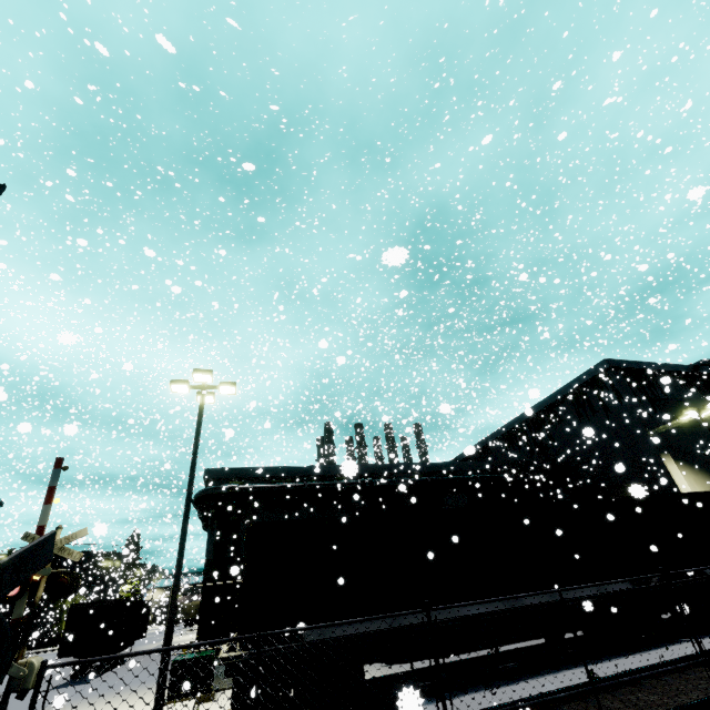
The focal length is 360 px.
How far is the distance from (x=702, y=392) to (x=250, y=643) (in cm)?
4021

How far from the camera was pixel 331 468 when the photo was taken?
27750 mm

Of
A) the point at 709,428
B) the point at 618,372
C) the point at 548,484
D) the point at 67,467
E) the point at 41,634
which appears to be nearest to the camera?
the point at 67,467

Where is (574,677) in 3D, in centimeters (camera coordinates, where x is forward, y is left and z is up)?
(876, -541, -795)

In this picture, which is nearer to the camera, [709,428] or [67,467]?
[67,467]

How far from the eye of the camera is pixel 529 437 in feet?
120

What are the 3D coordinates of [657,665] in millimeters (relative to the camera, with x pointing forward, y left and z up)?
(7992, -6806, -6981)

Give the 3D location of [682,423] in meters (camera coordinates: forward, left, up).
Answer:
(28.52, -26.33, -5.48)

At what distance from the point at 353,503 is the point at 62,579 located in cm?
1900

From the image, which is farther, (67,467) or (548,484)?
(548,484)

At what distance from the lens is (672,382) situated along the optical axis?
1221 inches

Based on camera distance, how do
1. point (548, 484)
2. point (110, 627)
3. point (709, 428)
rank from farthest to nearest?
1. point (548, 484)
2. point (709, 428)
3. point (110, 627)

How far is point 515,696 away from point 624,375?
95.7ft

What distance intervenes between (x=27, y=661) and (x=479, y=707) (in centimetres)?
1212

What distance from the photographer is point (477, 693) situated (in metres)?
8.32

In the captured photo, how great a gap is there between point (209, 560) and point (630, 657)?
22.0 meters

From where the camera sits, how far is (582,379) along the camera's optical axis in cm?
3041

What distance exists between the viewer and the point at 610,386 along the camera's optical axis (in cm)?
2870

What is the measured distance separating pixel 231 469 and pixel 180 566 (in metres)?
15.4

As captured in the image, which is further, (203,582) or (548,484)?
(548,484)

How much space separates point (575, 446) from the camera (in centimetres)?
3200

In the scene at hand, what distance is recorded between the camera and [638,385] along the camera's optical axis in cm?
2941

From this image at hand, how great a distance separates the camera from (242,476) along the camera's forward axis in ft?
84.2
